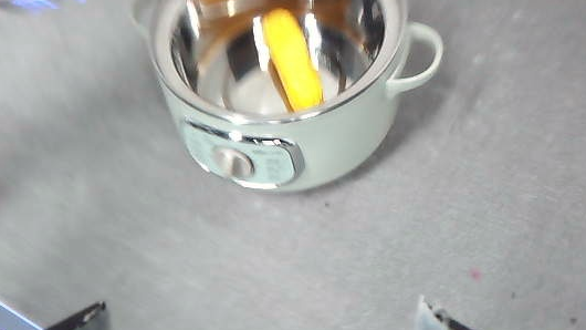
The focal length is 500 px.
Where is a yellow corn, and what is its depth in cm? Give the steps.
Pixel: (283, 35)
Edge pixels: (274, 65), (307, 52)
Size in pixels = √((307 − 274)² + (65 − 52)²) = 35 px
Actual size ≈ 3.5 cm
Depth = focal length × actual size ÷ size in pixels = 500 × 3.5 ÷ 35 = 50.0 cm
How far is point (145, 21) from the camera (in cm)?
48.6
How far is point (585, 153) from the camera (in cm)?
50.8
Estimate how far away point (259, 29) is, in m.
0.535
